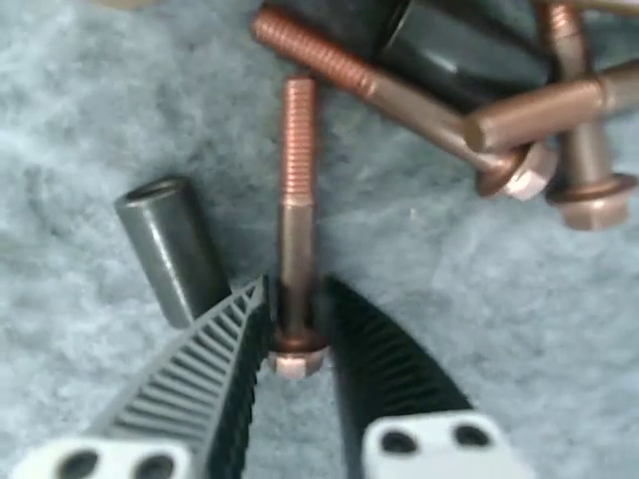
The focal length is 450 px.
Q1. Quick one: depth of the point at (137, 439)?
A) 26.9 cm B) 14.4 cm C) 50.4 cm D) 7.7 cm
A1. D

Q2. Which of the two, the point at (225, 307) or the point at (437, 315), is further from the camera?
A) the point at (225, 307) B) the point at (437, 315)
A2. B

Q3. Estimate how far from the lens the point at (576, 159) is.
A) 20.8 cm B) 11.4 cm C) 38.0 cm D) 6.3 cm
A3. B

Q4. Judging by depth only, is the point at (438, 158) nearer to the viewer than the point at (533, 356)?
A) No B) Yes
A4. B

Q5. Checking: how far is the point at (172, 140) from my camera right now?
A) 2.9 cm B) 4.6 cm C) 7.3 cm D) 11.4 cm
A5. D

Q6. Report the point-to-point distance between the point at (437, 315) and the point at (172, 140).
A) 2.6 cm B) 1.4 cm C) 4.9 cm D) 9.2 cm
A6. D

